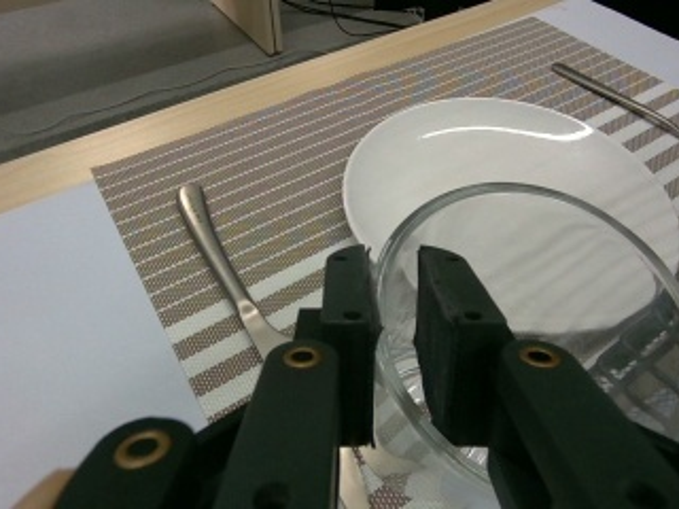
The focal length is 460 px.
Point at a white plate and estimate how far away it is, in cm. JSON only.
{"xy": [450, 143], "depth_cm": 32.9}
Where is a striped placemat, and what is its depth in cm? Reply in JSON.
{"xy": [264, 162], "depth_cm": 32.6}
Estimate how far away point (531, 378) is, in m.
0.067
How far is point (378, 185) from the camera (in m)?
0.297
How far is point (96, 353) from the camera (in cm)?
23.3
